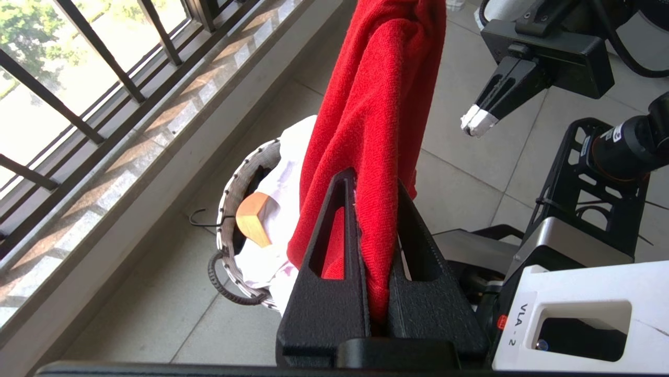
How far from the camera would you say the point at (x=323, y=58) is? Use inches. 51.5
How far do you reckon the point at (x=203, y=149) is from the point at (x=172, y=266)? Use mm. 358
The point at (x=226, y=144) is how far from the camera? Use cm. 109.2
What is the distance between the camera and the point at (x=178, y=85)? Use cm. 86.6
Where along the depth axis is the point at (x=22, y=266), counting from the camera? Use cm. 70.5
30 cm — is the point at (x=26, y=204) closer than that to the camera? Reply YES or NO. NO
